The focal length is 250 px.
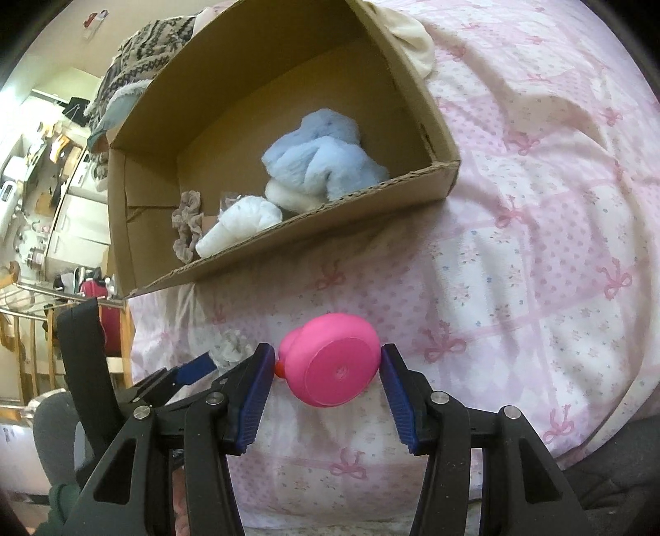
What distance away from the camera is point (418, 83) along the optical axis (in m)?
0.066

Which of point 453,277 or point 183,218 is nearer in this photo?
point 453,277

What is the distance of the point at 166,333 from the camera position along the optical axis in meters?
0.280

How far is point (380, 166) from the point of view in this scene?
15.5cm

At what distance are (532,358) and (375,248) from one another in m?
0.121

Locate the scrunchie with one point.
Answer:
[232, 346]

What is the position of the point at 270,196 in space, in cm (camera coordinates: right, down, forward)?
(-4.0, -6.3, 17.0)

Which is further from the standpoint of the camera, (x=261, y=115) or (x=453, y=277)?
(x=261, y=115)

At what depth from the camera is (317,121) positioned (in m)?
0.151

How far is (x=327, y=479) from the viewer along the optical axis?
129mm

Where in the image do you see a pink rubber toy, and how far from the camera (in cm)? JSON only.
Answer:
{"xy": [330, 363], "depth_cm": 10.3}

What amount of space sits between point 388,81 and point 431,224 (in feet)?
0.410

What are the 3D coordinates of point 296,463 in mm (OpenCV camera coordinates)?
(-22, 125, 145)

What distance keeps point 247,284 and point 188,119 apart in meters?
0.202

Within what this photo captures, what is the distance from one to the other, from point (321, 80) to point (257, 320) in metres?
0.220

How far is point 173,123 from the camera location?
19.8 cm

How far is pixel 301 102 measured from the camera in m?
0.183

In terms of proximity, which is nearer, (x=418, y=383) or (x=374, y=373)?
(x=418, y=383)

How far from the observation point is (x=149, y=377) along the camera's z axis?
183 mm

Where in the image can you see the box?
[290, 230]
